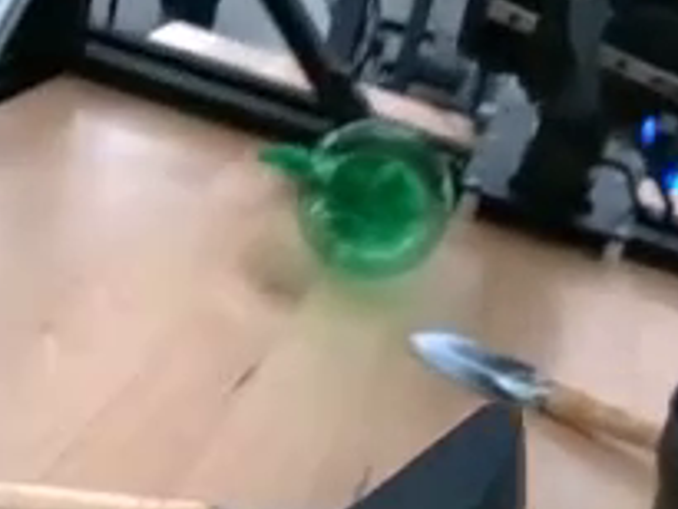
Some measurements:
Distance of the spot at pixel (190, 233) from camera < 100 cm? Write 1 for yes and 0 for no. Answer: 1
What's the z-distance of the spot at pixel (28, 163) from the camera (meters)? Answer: 0.655 m
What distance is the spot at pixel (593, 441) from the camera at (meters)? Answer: 0.522 m
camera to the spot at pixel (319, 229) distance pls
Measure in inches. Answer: 23.9 in
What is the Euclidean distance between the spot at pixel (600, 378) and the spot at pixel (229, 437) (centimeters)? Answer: 21.5 cm
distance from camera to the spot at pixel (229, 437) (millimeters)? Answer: 469 mm
